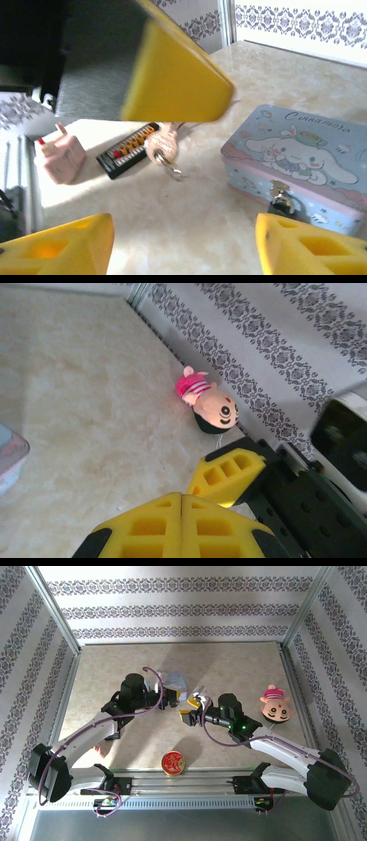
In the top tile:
(1) Is the blue box located at (298, 155) less than 0.1 metres away from the gripper tips or not?
Solution: no
(2) Tell me whether the padlock located at (282, 201) is left or right of the end effector.
Solution: right
(3) How far forward of the tool tip is the padlock located at (282, 201), along the tool axis?
Solution: 0.148 metres
